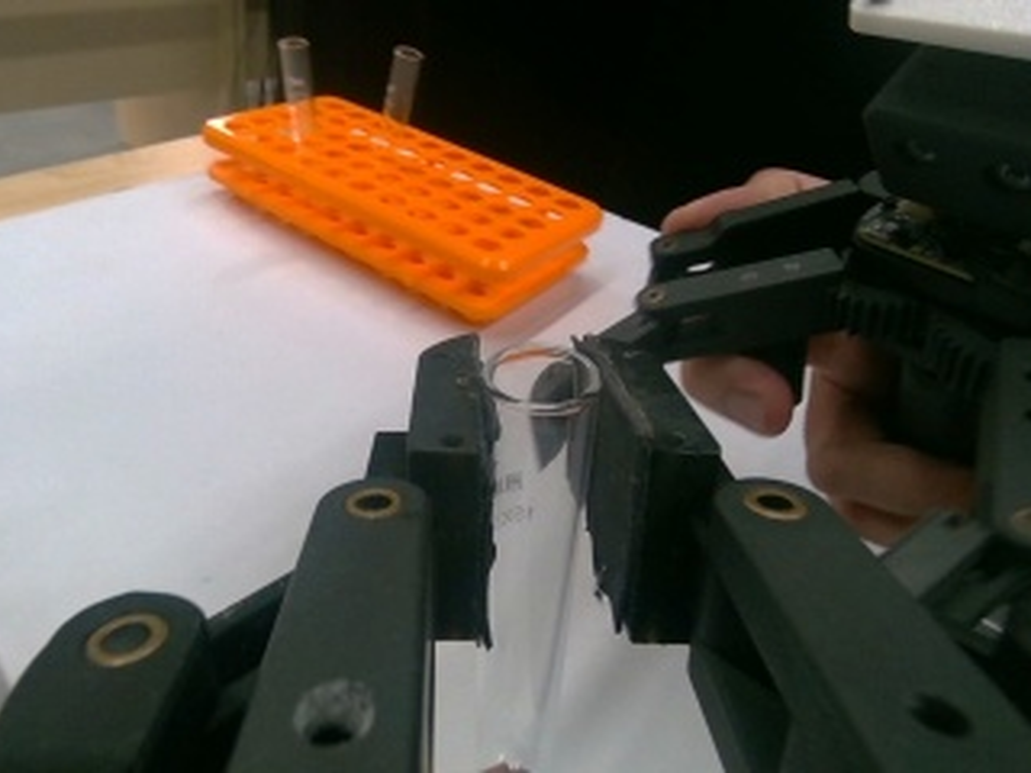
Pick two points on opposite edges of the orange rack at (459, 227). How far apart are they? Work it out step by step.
Real size: about 24.9 cm
Opposite edges: (210, 121), (561, 275)
Apparent size = sqrt((561 - 210)^2 + (275 - 121)^2) = 383 px
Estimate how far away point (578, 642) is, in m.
0.243
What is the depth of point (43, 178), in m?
0.502
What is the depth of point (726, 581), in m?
0.068
